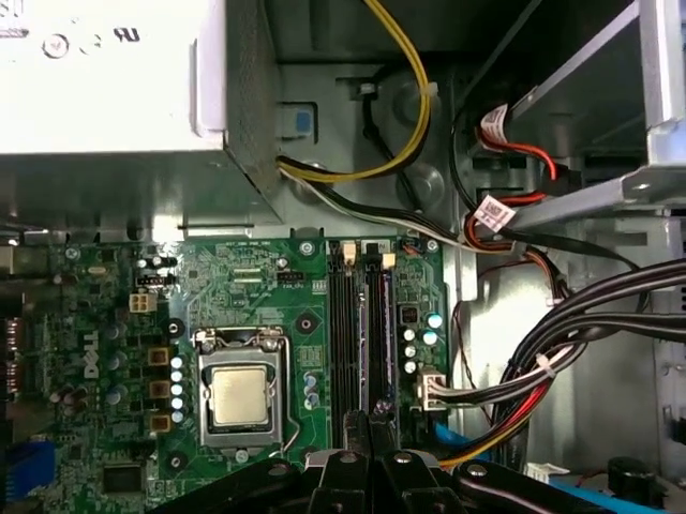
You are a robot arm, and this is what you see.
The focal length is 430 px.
> What's the extra depth of point (535, 161) beyond point (468, 19), in cm? A rough figure will do.
5 centimetres
> Estimate the camera's range to point (667, 296). Give it in cm. A rough figure will do.
27 centimetres
> Point (289, 299): less than 61 centimetres from camera? (Y/N)
Y
> Compute the depth of point (241, 359) in camera coordinates. Give it in cm. A rough figure will do.
24 centimetres
> Under 17 centimetres from the camera, point (99, 467)? (Y/N)
N
